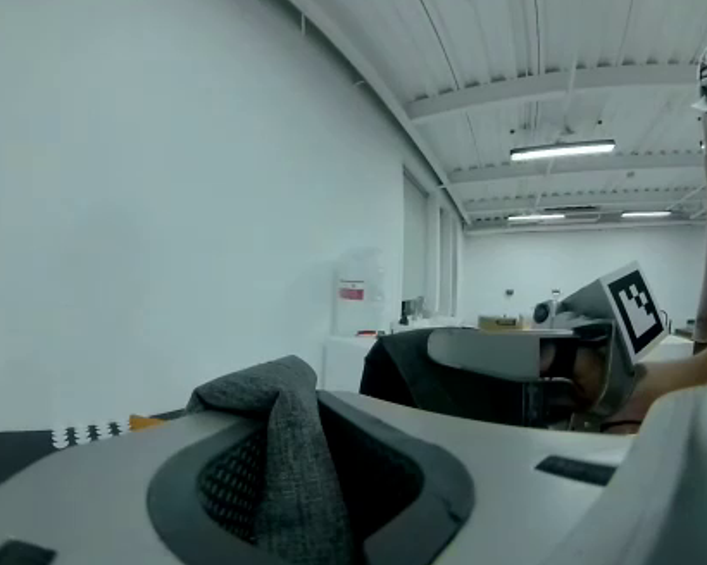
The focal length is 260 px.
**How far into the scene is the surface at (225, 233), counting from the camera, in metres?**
0.929 m

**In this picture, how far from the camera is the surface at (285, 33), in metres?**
1.109 m

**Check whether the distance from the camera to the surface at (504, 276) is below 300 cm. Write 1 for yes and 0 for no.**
0

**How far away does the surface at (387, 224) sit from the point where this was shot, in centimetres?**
225.9 cm

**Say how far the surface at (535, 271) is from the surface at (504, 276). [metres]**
0.676 m

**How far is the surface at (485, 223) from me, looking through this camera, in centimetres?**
534.8 cm

